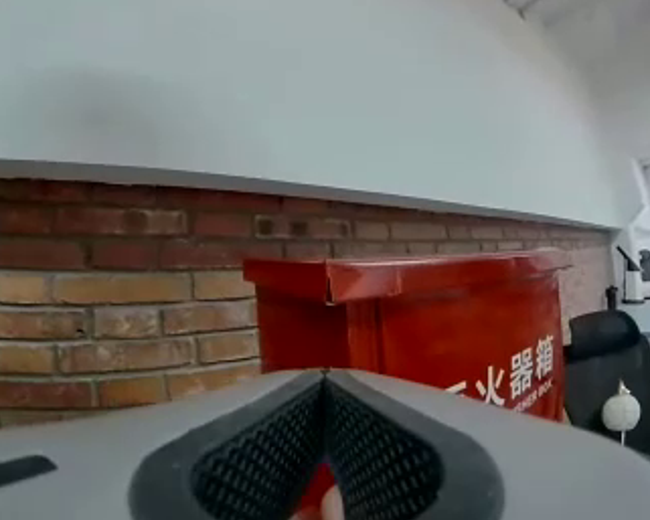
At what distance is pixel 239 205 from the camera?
584 millimetres

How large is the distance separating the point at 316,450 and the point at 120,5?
0.622 metres

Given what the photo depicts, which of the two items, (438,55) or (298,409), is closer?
(298,409)

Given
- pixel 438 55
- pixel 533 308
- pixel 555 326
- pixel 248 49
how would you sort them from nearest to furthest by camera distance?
pixel 533 308 < pixel 555 326 < pixel 248 49 < pixel 438 55

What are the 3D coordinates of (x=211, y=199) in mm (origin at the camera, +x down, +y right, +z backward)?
(-112, -216, -555)

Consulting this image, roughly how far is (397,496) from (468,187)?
31.33 inches

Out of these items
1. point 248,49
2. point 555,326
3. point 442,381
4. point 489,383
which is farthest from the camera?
point 248,49

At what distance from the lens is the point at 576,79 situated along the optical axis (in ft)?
5.650

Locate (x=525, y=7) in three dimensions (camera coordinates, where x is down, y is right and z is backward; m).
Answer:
(-1.577, 1.300, -1.347)

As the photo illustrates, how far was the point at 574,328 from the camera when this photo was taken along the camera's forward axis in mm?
1052

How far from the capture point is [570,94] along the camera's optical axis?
4.968 feet

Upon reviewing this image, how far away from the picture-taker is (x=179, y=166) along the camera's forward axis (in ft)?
1.299

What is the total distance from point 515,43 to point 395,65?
105.6cm

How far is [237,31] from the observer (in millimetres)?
441

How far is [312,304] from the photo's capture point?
22.3cm

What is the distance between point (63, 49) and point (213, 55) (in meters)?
0.235

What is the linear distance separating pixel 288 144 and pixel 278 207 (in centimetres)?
16.8

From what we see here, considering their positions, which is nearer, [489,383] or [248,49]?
[489,383]

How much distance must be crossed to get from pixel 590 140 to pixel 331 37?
84.22 inches

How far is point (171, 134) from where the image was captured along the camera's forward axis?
389mm

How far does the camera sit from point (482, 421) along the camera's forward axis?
0.253 ft

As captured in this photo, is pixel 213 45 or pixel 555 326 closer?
pixel 555 326

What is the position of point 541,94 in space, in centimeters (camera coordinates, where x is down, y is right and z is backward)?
(-79.0, 107.9, -118.4)
